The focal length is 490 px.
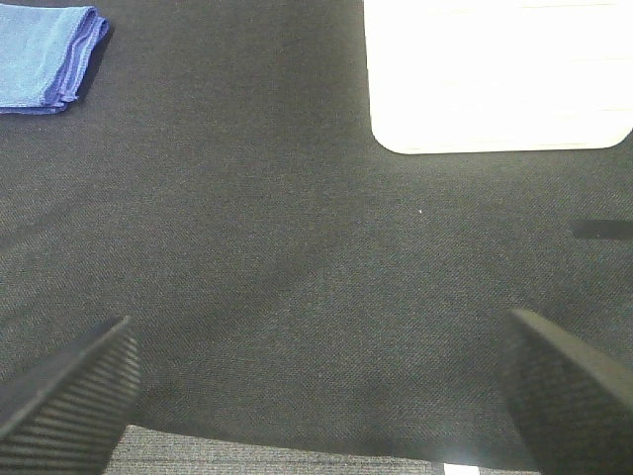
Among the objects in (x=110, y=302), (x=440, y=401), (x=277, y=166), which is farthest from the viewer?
(x=277, y=166)

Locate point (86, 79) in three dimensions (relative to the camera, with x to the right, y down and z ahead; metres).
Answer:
(-0.236, -0.145, 0.513)

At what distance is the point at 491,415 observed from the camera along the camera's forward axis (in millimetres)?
318

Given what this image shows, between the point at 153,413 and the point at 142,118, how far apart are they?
10.90 inches

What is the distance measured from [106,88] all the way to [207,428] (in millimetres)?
354

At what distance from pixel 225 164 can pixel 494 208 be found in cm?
23.2

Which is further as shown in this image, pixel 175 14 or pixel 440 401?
pixel 175 14

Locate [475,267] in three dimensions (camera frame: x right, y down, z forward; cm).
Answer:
(11.9, 3.6, 37.4)

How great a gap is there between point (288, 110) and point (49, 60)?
0.24 meters

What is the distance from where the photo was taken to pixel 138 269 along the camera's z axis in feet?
1.28

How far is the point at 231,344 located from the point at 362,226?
0.14 m

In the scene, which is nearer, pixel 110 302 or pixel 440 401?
pixel 440 401

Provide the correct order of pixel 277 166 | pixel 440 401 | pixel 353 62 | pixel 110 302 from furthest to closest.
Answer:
pixel 353 62 → pixel 277 166 → pixel 110 302 → pixel 440 401

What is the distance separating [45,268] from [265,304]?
0.18 m

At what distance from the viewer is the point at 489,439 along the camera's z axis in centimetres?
31.0

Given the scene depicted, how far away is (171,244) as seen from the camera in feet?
1.31

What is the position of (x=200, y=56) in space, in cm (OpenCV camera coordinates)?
(-12.3, -17.2, 52.4)

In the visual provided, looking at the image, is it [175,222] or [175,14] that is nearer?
[175,222]

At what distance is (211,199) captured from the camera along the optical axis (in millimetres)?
422

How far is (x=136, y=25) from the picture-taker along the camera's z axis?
0.56m

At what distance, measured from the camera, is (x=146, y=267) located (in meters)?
0.39

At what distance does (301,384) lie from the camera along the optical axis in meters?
0.33

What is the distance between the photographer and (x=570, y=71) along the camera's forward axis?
35.2cm
